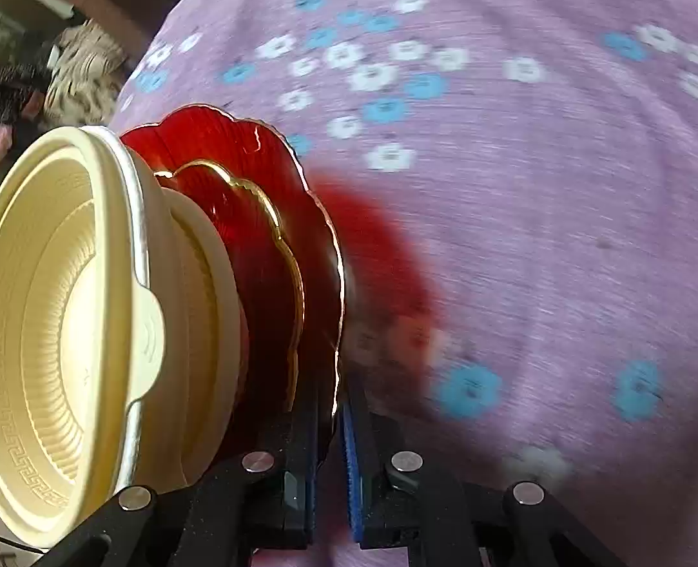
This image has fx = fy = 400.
Q: From this vantage point, how far off is the spot at pixel (482, 287)?
A: 6.0 inches
Q: Estimate the true distance between the spot at pixel (472, 162) and the spot at pixel (395, 189).
A: 1.5 inches
Q: If you measured from the camera, would the spot at pixel (122, 378) or the spot at pixel (512, 180) be closer?
A: the spot at pixel (122, 378)
Q: distance from camera to the spot at pixel (395, 189)?
A: 6.9 inches
